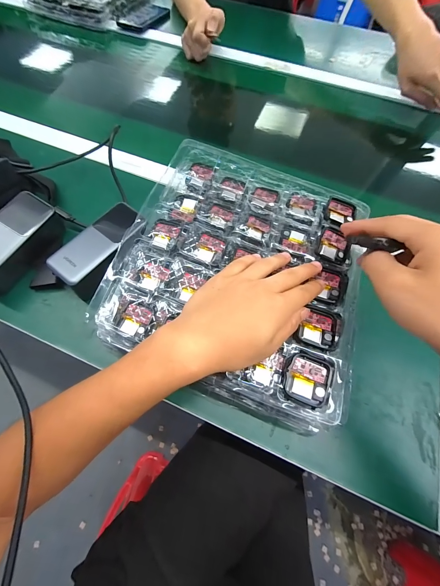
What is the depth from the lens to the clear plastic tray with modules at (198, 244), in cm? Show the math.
Opposite edges: (91, 302), (344, 418)
Real size across the line of sight ≈ 34.3 cm
Size in the image = sqrt((344 - 91)^2 + (418 - 302)^2) = 278 px
Focal length ≈ 260 px
Distance from the camera = focal length * real size / size in the image = 260 * 34.3 / 278 = 32.1 cm
